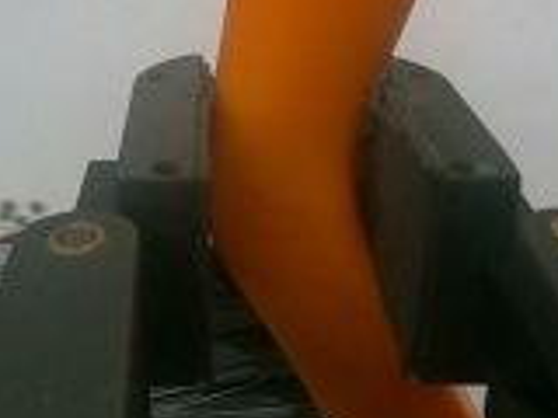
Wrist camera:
Question: how far away is the spot at pixel (x=469, y=29) from the spot at pixel (x=542, y=231)
Give it in metres. Return JSON.
Answer: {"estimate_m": 0.293}

Question: So how far away from us is the spot at pixel (x=469, y=29) in this picture? Give it in metres. Return JSON.
Answer: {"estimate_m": 0.349}

Question: Would the spot at pixel (x=413, y=346) be farther from the viewpoint than the spot at pixel (x=47, y=36)? Return JSON.
Answer: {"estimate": false}

Question: Please report the distance between the lens and the spot at pixel (x=542, y=231). Give it in metres. Return JSON.
Answer: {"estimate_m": 0.076}

